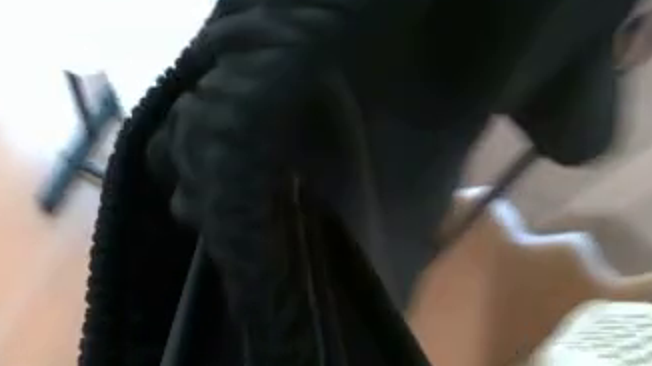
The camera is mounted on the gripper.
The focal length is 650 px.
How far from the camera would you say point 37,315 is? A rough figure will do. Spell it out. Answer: One hundred twenty-three centimetres.
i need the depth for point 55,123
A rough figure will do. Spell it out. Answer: One hundred forty-four centimetres.
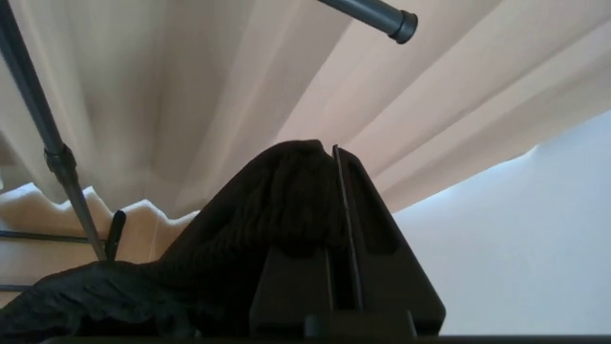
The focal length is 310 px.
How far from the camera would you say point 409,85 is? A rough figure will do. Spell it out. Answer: Sixty-three centimetres.
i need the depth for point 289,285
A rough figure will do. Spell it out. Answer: Eight centimetres.
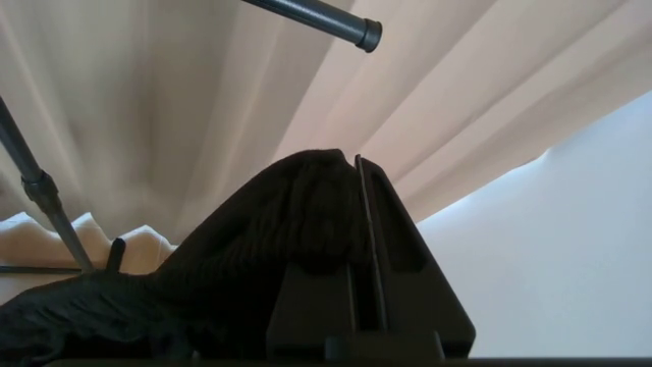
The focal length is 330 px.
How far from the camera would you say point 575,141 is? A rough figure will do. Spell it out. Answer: Seventy-six centimetres.
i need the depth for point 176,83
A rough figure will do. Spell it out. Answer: Fifty-nine centimetres.
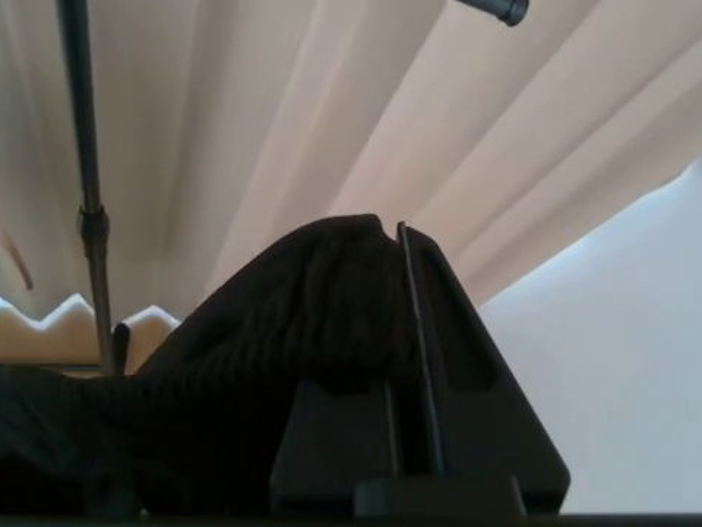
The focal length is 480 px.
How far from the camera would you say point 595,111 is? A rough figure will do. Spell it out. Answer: Seventy-seven centimetres.
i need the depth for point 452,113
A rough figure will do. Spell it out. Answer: Seventy-four centimetres.
